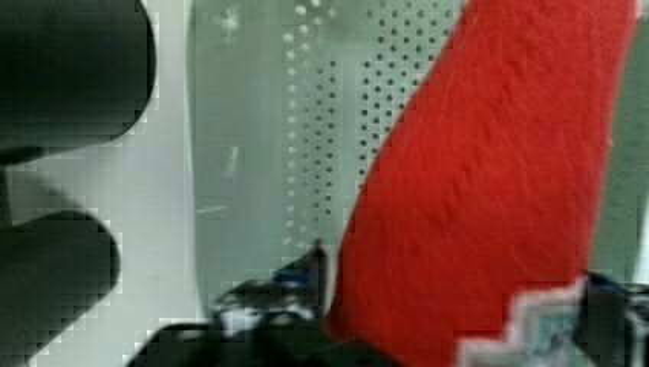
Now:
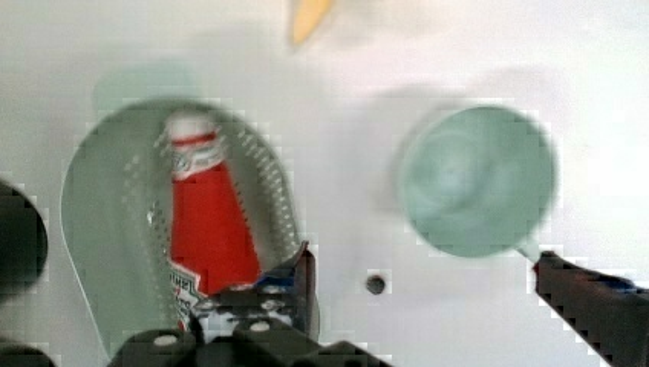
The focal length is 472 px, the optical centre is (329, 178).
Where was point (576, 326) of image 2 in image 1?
on the gripper
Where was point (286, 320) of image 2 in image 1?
on the gripper
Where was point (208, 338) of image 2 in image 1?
on the gripper
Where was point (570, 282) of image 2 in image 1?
on the gripper
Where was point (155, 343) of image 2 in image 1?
on the gripper
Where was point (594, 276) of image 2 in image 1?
on the gripper
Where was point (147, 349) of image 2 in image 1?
on the gripper
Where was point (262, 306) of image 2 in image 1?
on the gripper
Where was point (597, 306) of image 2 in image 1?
on the gripper
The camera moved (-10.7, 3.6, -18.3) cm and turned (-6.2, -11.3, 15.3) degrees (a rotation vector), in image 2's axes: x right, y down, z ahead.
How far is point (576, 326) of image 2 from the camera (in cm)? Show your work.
Same point in image 1: it moves with the camera, so can't triangulate
Estimated depth ~ 14.7 cm
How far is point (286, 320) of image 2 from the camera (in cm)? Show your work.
Same point in image 1: it moves with the camera, so can't triangulate
Estimated depth ~ 10.9 cm
